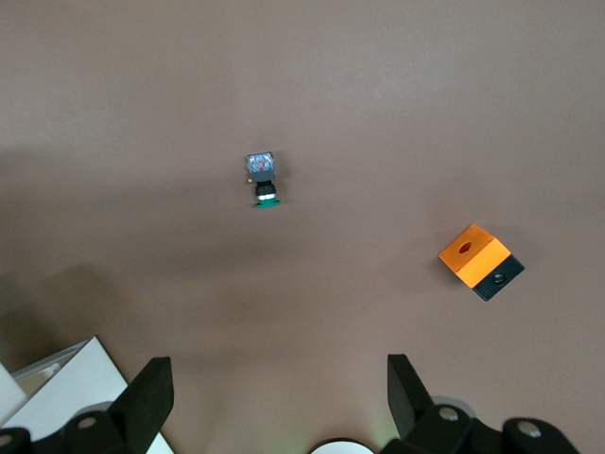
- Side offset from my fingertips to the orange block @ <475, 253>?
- right by 24.9 centimeters
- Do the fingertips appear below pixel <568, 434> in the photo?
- no
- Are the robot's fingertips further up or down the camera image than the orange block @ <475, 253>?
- down
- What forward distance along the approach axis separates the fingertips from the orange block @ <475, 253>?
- 33.4 centimeters
